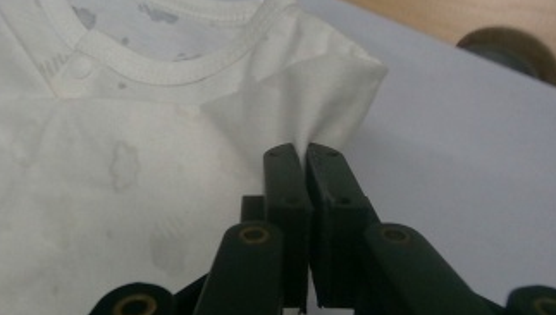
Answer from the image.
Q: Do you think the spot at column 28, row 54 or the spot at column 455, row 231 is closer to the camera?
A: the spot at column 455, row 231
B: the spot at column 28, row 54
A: A
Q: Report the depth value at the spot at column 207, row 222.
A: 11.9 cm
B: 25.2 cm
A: A
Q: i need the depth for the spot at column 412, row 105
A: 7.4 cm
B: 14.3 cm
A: B
